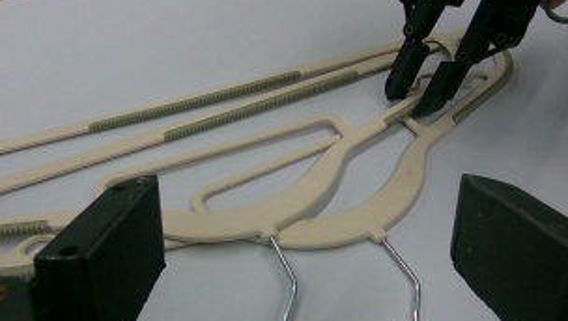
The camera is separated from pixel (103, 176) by 0.229 meters.
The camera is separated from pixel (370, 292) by 0.189 meters.
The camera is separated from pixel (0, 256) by 0.190 meters.
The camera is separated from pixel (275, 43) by 0.334 meters.
